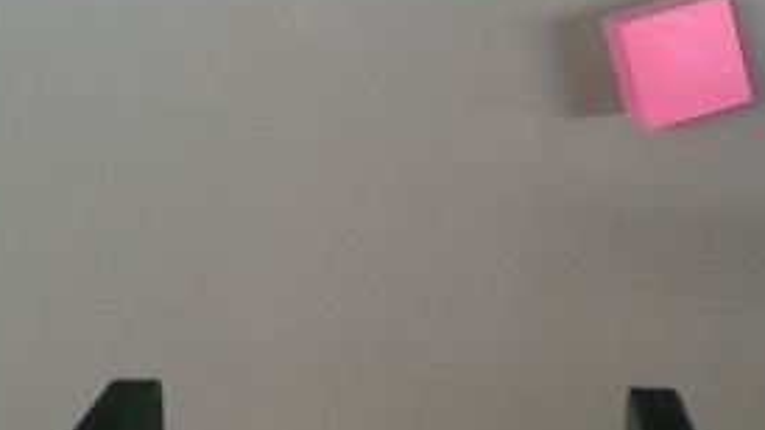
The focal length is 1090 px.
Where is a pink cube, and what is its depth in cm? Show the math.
Pixel: (679, 57)
Endpoints: (619, 75), (739, 41)
Size in the image = sqrt((739 - 619)**2 + (75 - 41)**2) = 125 px
Actual size ~ 6.6 cm
Depth = focal length * actual size / size in the image = 1090 * 6.6 / 125 = 57.6 cm
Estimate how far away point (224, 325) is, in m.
0.648
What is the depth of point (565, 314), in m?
0.651
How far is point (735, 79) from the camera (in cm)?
57.8
